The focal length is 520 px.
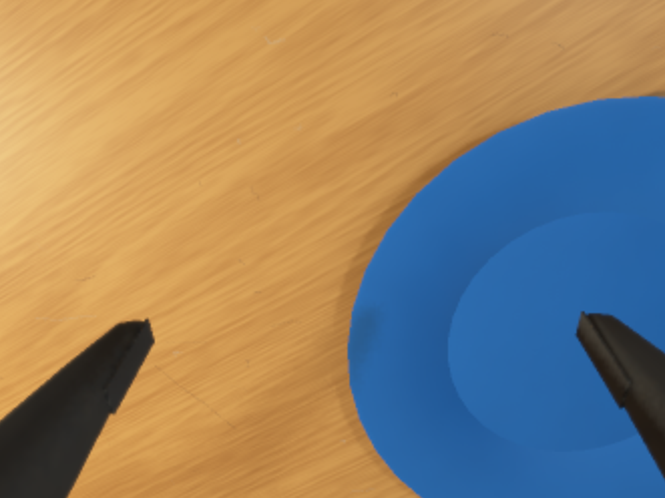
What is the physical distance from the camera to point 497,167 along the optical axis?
0.21 m

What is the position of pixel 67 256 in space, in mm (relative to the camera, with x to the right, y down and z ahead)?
(-121, 4, 243)

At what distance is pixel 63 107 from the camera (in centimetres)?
22.2

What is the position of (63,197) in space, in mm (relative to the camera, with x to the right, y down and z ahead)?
(-117, -22, 234)

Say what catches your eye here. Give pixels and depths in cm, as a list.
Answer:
- plate [593,237]: 22.5 cm

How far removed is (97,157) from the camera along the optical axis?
228 millimetres

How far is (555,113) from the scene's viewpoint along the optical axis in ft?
0.65

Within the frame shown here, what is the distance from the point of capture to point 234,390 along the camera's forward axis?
262 millimetres

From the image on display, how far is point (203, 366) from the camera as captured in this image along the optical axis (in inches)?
10.17

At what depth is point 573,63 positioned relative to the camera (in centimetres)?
20.7

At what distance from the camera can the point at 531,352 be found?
0.800 feet
